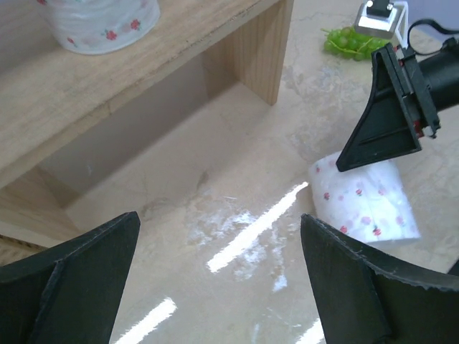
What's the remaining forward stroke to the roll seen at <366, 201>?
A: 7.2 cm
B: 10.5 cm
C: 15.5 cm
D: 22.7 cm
B: 10.5 cm
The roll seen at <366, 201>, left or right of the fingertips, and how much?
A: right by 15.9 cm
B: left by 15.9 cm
A: right by 15.9 cm
